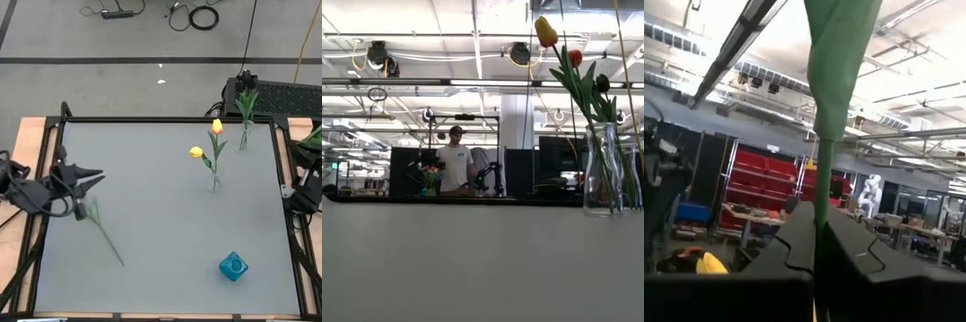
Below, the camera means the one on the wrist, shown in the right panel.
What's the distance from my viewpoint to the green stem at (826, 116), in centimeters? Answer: about 9 centimetres
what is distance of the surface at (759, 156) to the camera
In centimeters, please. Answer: about 452 centimetres
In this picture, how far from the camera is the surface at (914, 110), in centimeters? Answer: about 543 centimetres
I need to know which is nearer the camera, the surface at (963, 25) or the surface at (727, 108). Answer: the surface at (963, 25)
